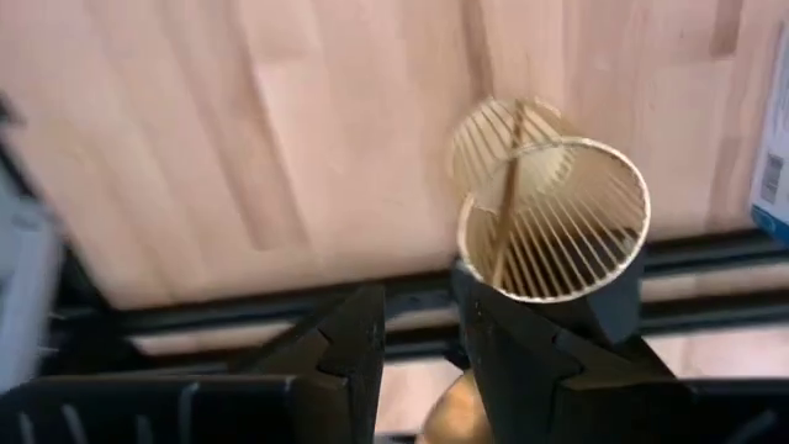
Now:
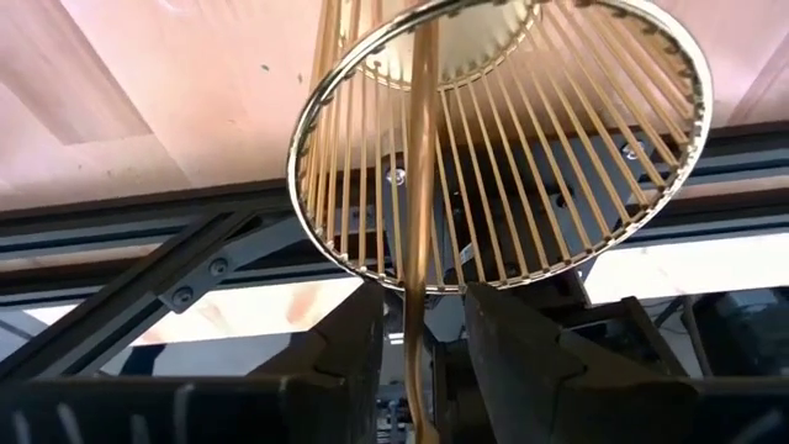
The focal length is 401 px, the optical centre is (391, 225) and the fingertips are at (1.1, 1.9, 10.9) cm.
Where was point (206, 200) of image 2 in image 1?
[325, 290]
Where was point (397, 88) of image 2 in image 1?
[489, 211]
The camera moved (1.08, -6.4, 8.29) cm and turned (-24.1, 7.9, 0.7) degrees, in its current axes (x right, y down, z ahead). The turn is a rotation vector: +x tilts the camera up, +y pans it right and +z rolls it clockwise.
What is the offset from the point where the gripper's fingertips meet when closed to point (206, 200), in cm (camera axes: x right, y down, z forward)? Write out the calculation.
Match in image 1: (325, 290)
Lens distortion: small
Corrected for the turn = (325, 290) rotated by (24.1, -7.9, -0.7) degrees = (263, 119)
Shift in y = 119 − 200 = -81 px
Pixels from centre = 119 − 225 = -106 px
Depth = (focal length × move down − pixels from centre × move ahead) ÷ shift = (401 × (-6.4) − (-106) × 8.29) ÷ (-81) = (-2566.4 − (-878.74)) ÷ (-81) = -1687.66 ÷ (-81) = 20.8 cm
Right of the camera = (x − centre x) × depth ÷ focal length = (206 − 391) × 20.8 ÷ 401 = -9.6 cm
Down from the camera = (y − centre y) × depth ÷ focal length = (200 − 225) × 20.8 ÷ 401 = -1.3 cm
Offset = (right, down, depth) − fingertips = (-9.6, -1.3, 20.8) − (1.1, 1.9, 10.9) = (-10.7, -3.2, 9.9) cm
Between the fingers? no
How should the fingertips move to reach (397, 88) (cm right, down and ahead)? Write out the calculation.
Match in image 1: (489, 211)
Lens distortion: small
Corrected for the turn = (489, 211) rotated by (24.1, -7.9, -0.7) degrees = (437, 30)
Shift in y = 30 − 88 = -58 px
Pixels from centre = 30 − 225 = -195 px
Depth = (focal length × move down − pixels from centre × move ahead) ÷ shift = (401 × (-6.4) − (-195) × 8.29) ÷ (-58) = (-2566.4 − (-1616.55)) ÷ (-58) = -949.85 ÷ (-58) = 16.4 cm
Right of the camera = (x − centre x) × depth ÷ focal length = (397 − 391) × 16.4 ÷ 401 = 0.2 cm
Down from the camera = (y − centre y) × depth ÷ focal length = (88 − 225) × 16.4 ÷ 401 = -5.6 cm
Offset = (right, down, depth) − fingertips = (0.2, -5.6, 16.4) − (1.1, 1.9, 10.9) = (-0.9, -7.5, 5.5) cm
Between the fingers? no
